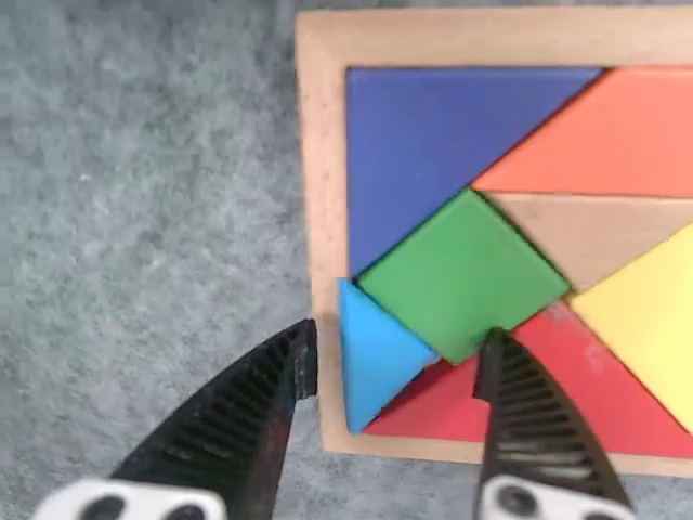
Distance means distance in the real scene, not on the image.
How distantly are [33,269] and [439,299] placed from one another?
11.4cm

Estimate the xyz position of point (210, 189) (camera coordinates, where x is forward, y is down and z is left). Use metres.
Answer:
(0.122, -0.018, 0.037)

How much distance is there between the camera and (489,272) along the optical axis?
114 millimetres

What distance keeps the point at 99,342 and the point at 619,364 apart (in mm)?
148

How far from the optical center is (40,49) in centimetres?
11.0

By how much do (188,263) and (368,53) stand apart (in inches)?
2.88

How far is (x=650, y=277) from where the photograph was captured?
11.3cm

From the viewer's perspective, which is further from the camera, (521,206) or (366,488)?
(366,488)

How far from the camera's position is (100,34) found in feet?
0.352

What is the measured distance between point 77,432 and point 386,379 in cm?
11.7

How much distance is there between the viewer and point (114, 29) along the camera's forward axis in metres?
0.106

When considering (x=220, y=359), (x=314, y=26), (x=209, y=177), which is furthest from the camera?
(x=220, y=359)

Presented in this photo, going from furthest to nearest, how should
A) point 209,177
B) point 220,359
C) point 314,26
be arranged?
point 220,359 > point 209,177 > point 314,26

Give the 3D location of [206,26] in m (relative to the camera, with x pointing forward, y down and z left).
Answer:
(0.104, -0.050, 0.032)

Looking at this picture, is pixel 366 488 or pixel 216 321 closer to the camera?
pixel 216 321

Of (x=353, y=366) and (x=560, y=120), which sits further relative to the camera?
(x=353, y=366)

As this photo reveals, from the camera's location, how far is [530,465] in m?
0.082

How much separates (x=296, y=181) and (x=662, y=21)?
0.265 ft

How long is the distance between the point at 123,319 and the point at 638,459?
0.155 m

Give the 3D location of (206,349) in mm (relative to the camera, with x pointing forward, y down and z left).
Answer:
(148, 27, 46)

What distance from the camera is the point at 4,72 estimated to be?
113 mm

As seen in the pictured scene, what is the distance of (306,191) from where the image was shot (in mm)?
111

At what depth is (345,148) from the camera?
10.6cm
